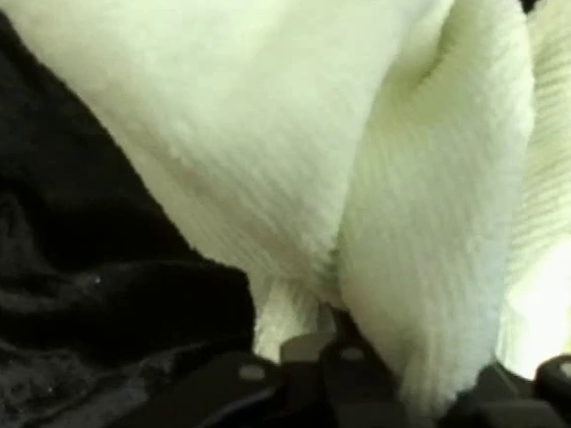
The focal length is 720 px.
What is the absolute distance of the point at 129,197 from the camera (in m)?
0.206

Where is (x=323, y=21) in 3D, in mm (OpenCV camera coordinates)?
(7, -35, 132)

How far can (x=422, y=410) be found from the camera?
0.122 m

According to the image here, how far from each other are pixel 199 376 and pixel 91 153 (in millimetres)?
99

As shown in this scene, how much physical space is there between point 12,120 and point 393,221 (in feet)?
0.371

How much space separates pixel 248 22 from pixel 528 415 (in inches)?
3.15

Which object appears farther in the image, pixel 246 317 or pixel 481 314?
pixel 246 317

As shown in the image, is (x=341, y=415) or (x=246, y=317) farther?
(x=246, y=317)

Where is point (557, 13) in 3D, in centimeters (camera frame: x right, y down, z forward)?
(5.9, -4.4, 16.4)

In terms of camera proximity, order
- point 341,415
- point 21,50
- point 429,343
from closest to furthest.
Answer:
point 341,415 → point 429,343 → point 21,50

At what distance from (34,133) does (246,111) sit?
3.41 inches

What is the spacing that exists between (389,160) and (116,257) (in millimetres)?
107

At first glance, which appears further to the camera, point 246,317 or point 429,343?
point 246,317

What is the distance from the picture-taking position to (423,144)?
0.132 meters

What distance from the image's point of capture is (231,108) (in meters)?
0.131

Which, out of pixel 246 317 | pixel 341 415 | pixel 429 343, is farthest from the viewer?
pixel 246 317

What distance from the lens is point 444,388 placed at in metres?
0.121

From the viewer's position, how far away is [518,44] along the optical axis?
13.2 centimetres

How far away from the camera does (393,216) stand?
0.131 m

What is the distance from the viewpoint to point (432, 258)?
0.416ft

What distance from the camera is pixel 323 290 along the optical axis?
0.145 metres

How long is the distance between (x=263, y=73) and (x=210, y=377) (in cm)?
5.5

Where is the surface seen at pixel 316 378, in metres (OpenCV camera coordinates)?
(0.005, 0.028, 0.123)
